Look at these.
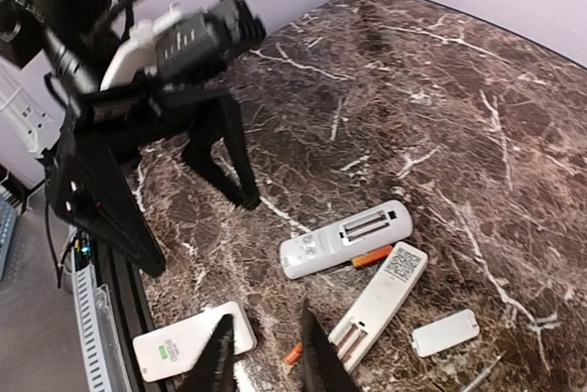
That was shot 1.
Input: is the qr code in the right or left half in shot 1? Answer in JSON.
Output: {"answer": "right"}
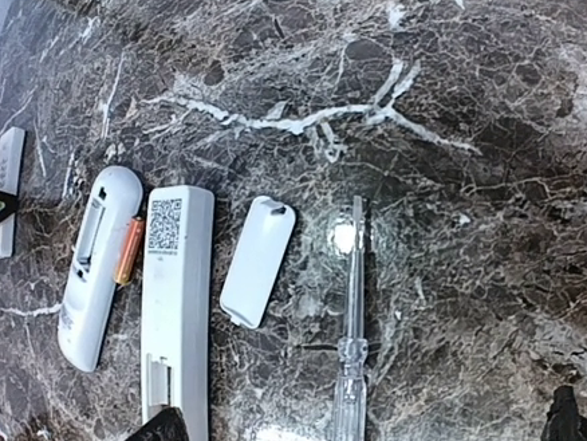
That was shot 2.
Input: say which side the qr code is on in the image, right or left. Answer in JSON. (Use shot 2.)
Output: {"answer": "left"}
